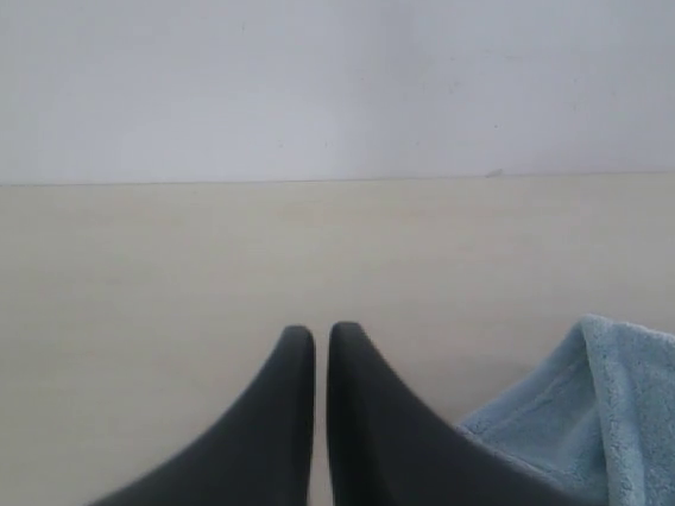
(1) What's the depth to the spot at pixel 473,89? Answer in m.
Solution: I'd estimate 0.679 m.
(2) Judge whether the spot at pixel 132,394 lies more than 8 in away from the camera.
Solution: Yes
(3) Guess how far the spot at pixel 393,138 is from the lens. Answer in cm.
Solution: It's about 69.4 cm away.
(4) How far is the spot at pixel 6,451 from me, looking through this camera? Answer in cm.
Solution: Maybe 34.2 cm.
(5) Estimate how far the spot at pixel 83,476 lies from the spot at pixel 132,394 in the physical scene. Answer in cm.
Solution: About 6.4 cm apart.
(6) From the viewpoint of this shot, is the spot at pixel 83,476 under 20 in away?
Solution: Yes
